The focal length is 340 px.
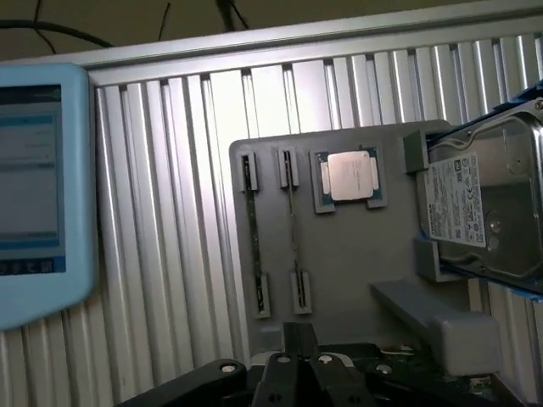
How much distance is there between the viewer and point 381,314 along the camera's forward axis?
0.306 metres

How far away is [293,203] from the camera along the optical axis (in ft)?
1.013

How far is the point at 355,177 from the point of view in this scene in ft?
0.967

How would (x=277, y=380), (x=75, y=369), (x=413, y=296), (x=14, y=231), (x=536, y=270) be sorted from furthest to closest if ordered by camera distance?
(x=75, y=369)
(x=14, y=231)
(x=413, y=296)
(x=536, y=270)
(x=277, y=380)

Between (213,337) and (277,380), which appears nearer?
(277,380)

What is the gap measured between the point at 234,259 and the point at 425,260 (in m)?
0.170

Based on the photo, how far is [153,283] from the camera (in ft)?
1.036

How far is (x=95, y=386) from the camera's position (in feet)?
1.029

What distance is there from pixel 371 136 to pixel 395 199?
6.2cm

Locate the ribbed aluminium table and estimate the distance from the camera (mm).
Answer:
(170,211), 316 mm

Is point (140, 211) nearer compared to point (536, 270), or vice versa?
point (536, 270)

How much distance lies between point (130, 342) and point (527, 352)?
0.376 m

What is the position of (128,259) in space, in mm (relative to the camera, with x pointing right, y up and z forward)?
(-135, -50, 315)

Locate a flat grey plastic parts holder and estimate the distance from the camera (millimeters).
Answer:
(355, 254), 307 millimeters

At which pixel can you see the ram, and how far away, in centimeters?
(254, 231), 30.1 centimeters

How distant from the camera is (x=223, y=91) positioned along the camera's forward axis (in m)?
0.318

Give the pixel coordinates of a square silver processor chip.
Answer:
[352,177]

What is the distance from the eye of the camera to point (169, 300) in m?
0.315

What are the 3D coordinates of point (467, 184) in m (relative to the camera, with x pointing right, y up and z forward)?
(0.132, 0.015, 0.222)

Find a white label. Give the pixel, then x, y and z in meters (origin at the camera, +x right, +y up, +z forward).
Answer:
(479, 203), at (0.134, 0.002, 0.212)

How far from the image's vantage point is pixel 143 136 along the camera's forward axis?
0.317 meters

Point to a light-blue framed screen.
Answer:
(33,186)

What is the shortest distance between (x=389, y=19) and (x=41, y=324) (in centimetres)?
44.2
